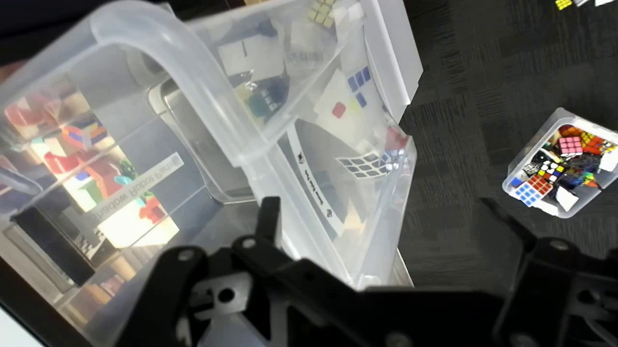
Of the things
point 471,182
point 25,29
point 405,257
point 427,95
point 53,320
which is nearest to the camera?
point 53,320

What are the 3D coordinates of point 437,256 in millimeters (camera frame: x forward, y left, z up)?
(1782, -634, -411)

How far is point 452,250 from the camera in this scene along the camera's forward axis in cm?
172.7

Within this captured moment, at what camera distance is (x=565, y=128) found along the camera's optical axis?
45.02 inches

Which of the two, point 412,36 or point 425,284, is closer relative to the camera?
point 412,36

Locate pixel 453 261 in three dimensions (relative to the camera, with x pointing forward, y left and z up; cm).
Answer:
(176.4, -70.5, -43.3)

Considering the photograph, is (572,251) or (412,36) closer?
(572,251)

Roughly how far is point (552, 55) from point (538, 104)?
0.547ft

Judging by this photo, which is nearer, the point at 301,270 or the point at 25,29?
the point at 301,270

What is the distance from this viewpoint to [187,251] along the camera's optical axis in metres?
0.107

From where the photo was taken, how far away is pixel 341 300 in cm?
8.3

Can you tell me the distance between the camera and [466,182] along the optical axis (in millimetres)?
1495

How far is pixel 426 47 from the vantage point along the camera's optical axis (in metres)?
1.261

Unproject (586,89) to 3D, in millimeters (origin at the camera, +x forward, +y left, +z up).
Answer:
(1145, -889, 276)

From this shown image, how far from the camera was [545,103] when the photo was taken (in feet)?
3.985

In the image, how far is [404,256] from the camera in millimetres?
1873

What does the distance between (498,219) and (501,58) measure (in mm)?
1261

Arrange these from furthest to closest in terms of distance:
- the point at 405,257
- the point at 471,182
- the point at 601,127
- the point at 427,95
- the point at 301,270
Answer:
the point at 405,257
the point at 471,182
the point at 427,95
the point at 601,127
the point at 301,270

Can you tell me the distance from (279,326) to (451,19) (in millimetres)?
1313

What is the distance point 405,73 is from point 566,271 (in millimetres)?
961

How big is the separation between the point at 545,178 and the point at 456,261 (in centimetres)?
68.3

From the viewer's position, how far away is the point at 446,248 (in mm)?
1733

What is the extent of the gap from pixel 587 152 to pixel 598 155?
3.1 cm
